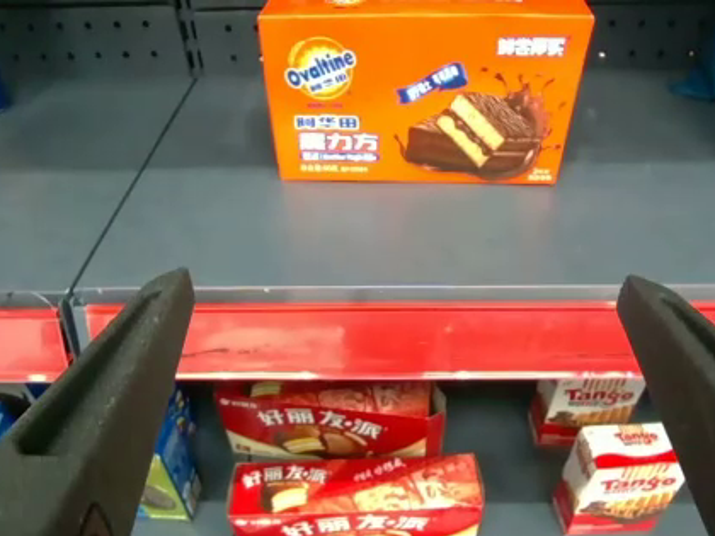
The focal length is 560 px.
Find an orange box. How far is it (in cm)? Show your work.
Location: (424, 85)
Edge pixels: (268, 91), (576, 91)
Size in the image = 576 − 268 = 308 px
Physical size ≈ 18.4 cm
Depth = focal length × physical size ÷ size in the image = 560 × 18.4 ÷ 308 = 33.5 cm
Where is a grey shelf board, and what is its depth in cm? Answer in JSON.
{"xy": [642, 213], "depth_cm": 32.8}
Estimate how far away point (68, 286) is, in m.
0.291
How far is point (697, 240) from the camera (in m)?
0.307
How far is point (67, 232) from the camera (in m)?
0.328
